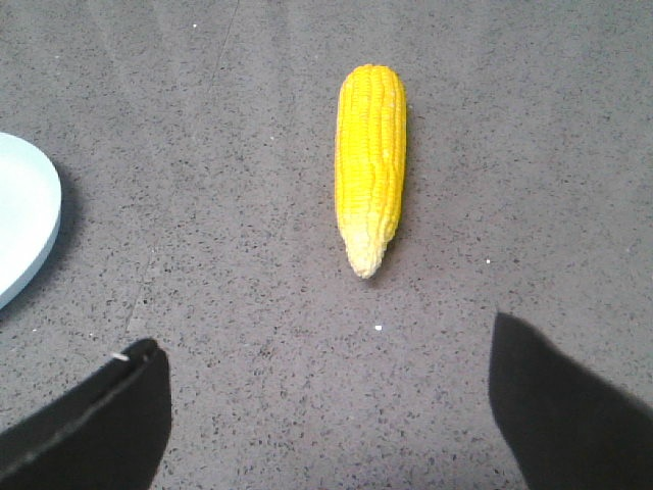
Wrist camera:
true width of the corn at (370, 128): 4.5 cm.
